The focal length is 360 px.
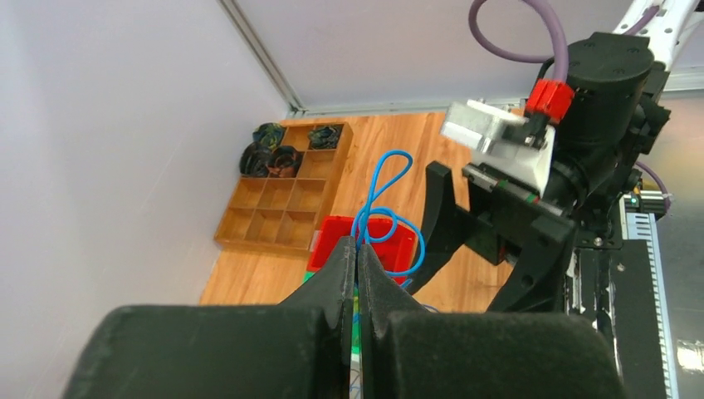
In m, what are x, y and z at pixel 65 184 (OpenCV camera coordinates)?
(-0.472, -0.029, 0.570)

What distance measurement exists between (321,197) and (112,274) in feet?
1.386

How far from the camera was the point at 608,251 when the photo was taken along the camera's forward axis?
586 mm

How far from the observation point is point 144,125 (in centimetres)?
68.5

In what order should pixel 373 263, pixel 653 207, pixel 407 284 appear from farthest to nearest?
1. pixel 653 207
2. pixel 407 284
3. pixel 373 263

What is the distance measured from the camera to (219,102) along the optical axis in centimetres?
85.1

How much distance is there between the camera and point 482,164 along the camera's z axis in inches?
10.53

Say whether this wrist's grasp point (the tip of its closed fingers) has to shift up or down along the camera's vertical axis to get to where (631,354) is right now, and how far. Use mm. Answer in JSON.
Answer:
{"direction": "down", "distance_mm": 199}

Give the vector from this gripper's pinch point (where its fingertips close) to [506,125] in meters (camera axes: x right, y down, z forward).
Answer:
(0.088, -0.064, 0.061)

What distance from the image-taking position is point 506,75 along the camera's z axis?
0.829m

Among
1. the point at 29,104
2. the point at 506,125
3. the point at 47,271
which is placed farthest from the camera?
the point at 47,271

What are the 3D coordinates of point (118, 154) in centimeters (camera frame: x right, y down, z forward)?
(-43.5, -8.9, 64.3)

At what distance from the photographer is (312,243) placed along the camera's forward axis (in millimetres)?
752

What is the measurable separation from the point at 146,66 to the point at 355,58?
0.466 meters

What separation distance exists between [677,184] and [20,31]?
1.054 meters

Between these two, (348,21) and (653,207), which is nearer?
(653,207)

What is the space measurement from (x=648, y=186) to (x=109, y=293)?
38.24 inches

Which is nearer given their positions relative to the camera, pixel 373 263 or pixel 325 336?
pixel 325 336

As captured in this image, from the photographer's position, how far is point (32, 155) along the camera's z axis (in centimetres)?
53.0

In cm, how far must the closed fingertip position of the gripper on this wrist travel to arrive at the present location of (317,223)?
63.2

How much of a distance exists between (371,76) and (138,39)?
52.1 cm

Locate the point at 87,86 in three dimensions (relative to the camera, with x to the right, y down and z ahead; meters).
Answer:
(-0.450, -0.194, 0.588)

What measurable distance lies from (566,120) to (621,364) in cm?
44.7

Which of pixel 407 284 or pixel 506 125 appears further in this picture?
pixel 407 284

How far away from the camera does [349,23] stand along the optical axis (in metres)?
0.814

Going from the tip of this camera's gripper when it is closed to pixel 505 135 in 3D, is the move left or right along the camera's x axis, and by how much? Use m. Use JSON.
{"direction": "right", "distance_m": 0.088}

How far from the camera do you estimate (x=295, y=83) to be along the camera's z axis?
3.364ft
